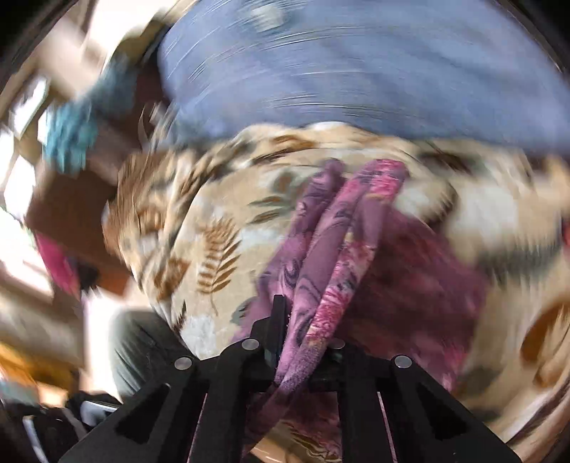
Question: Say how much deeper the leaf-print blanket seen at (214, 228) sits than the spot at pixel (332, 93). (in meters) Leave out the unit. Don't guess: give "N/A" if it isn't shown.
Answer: 0.110

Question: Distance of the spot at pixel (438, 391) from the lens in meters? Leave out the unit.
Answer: 0.047

